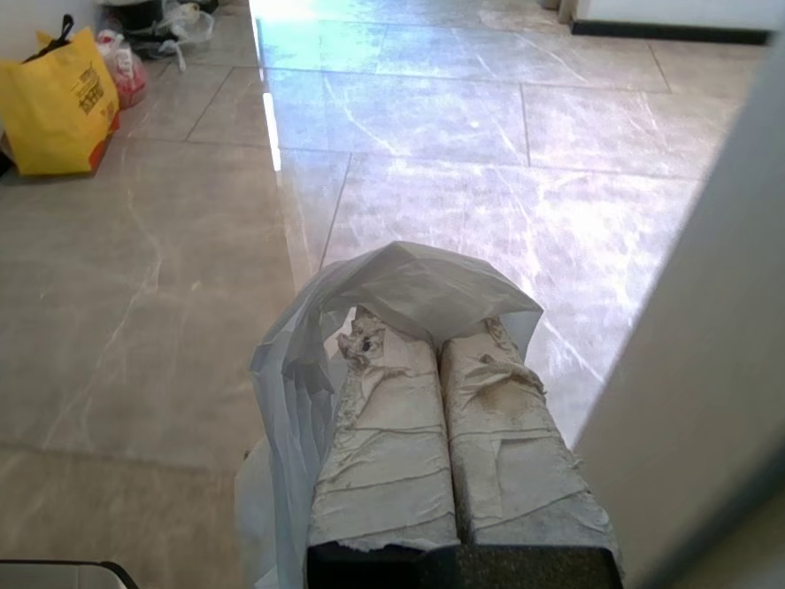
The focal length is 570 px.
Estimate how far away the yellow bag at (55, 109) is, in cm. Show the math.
Physical size ~ 25.8 cm
Opposite edges: (4, 126), (115, 90)
Size in the image = sqrt((115 - 4)**2 + (126 - 90)**2) = 117 px
Depth = focal length * physical size / size in the image = 570 * 25.8 / 117 = 125.7 cm
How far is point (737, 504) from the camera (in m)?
0.317
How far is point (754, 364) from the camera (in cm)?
30.3
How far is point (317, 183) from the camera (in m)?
1.273
